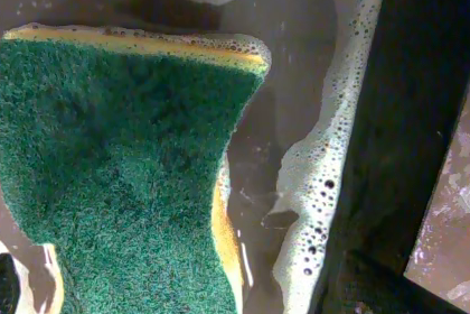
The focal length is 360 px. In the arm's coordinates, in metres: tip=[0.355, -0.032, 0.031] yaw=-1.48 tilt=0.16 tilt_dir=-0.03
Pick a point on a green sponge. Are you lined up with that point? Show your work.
Green sponge: at (114, 177)
Going straight down, the gripper lands at: (177, 256)
Gap right in the picture ~ -0.016 m
Gap up in the picture ~ 0.025 m
Picture right, in the arm's axes = (cos(yaw), sin(yaw)) = (cos(-1.48), sin(-1.48)) = (0.091, -0.996)
Picture up, in the arm's axes = (-sin(yaw), cos(yaw)) = (0.996, 0.091)
Move = gap right * picture right + gap up * picture up = -0.016 * (0.091, -0.996) + 0.025 * (0.996, 0.091) = (0.023, 0.018) m
Goal = tip + move = (0.355, -0.032) + (0.023, 0.018) = (0.378, -0.014) m
Length of the move = sqrt(0.023**2 + 0.018**2) = 0.029 m
Lined up (within 0.02 m)? 0.029 >= 0.02, so no
